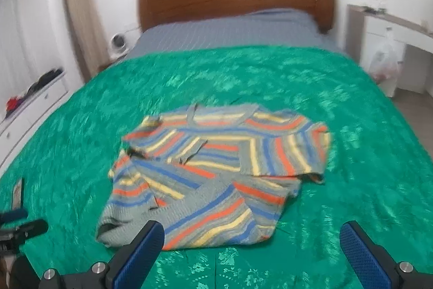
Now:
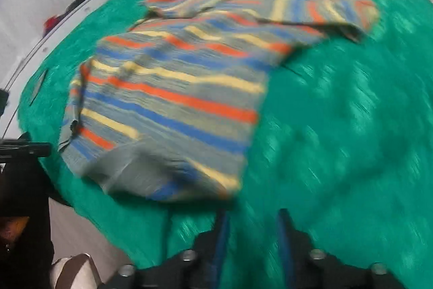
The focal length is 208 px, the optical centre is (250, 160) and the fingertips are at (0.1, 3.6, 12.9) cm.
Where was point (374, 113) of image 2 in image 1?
[340, 248]
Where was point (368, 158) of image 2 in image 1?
[342, 276]
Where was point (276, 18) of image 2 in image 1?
[255, 172]
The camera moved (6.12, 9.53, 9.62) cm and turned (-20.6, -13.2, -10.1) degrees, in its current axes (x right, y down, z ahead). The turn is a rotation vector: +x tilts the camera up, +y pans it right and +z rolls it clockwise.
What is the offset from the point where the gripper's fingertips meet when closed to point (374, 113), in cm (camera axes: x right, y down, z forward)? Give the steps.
In image 1: (340, 248)
Lens distortion: too large to triangulate
Depth ≈ 15.6 cm
Right of the camera ≈ 10.9 cm
Down from the camera ≈ -4.1 cm
From the fingertips = (right, down, depth) - fingertips = (10.9, -4.1, 15.6) - (0.1, 3.6, 12.9) = (10.8, -7.7, 2.7) cm
Is that point where the fingertips would close? no
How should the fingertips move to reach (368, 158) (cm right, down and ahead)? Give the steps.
In image 1: (342, 276)
Lens distortion: too large to triangulate
Depth ≈ 14.2 cm
Right of the camera ≈ 9.1 cm
Down from the camera ≈ -0.2 cm
From the fingertips = (right, down, depth) - fingertips = (9.1, -0.2, 14.2) - (0.1, 3.6, 12.9) = (9.0, -3.8, 1.3) cm
Is that point where the fingertips would close? no
